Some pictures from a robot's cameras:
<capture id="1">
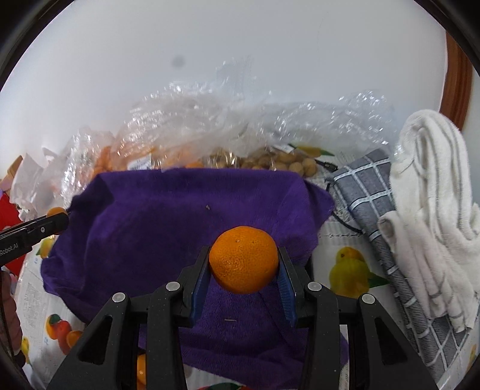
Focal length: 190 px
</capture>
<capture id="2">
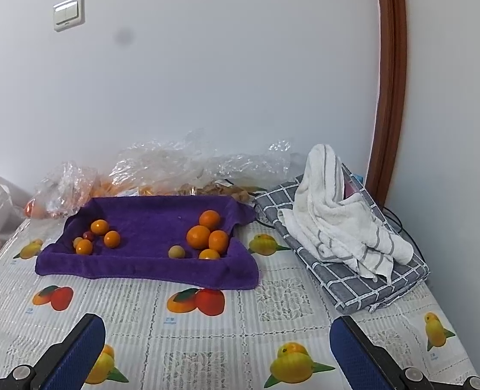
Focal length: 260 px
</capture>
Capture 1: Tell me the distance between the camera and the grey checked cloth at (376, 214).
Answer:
16.9 centimeters
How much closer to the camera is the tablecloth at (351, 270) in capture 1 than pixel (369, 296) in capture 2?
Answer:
16.3 centimeters
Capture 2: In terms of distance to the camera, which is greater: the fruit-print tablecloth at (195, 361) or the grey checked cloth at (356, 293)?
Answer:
The grey checked cloth
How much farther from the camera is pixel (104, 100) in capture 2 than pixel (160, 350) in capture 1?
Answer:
53.0 centimeters
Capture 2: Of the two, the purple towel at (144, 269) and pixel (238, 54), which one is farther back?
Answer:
Pixel (238, 54)
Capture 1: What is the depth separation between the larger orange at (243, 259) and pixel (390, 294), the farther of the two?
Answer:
4.1 centimeters
